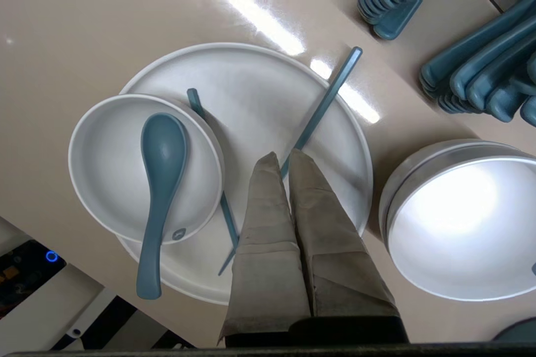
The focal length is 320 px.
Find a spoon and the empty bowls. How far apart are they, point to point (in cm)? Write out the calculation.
Spoon: pixel (161, 164), depth ≈ 26.3 cm
Empty bowls: pixel (463, 223), depth ≈ 24.5 cm
Offset in the image plane ≈ 24.3 cm
Depth offset = 26.3 − 24.5 = 1.8 cm
Distance = √(offset in the image plane² + depth offset²) = √(24.3² + 1.8²) = 24.4 cm
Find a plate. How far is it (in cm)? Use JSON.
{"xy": [260, 84], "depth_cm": 26.1}
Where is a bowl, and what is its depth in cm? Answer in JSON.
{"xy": [101, 164], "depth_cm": 26.0}
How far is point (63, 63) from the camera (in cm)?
27.8
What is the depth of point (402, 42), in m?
0.25
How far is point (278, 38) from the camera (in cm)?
25.5
